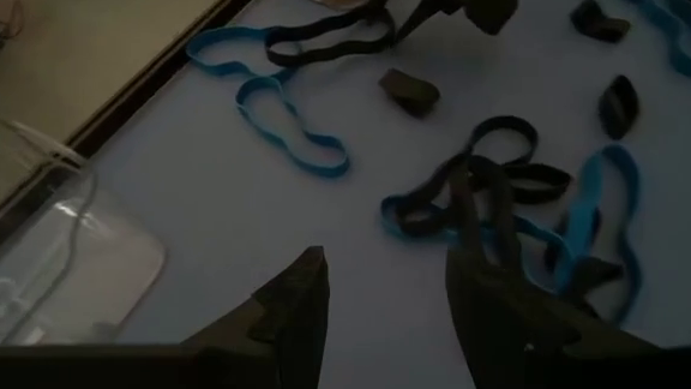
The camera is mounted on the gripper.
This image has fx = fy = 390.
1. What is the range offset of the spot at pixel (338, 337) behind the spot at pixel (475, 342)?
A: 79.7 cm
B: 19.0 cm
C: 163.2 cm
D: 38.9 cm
B
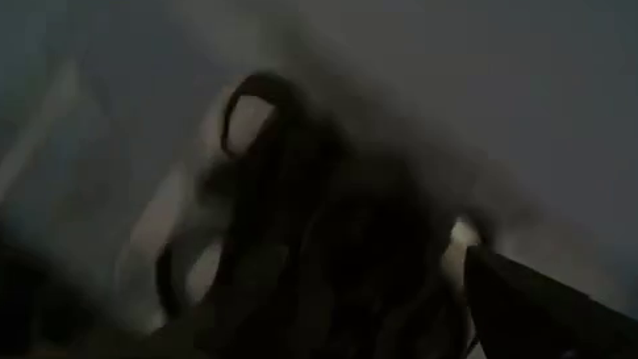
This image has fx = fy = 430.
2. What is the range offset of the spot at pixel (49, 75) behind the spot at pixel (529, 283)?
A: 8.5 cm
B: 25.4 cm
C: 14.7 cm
C
